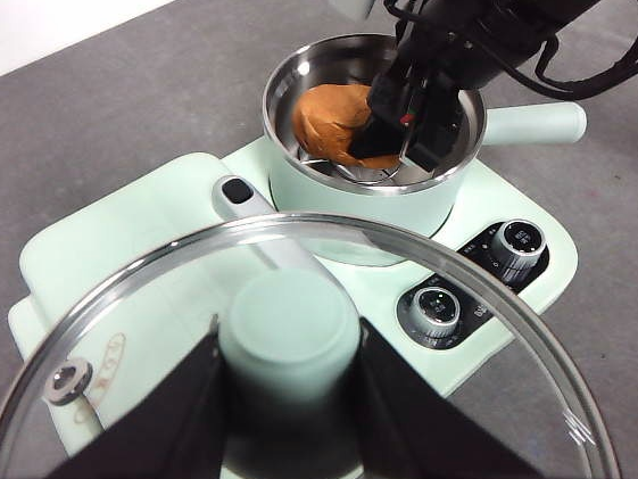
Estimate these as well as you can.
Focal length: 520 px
the knob at (435, 305) distance to camera: 347 millimeters
the lid at (166, 296) distance to camera: 344 millimeters
the knob at (435, 305) grasp width: 30 millimeters
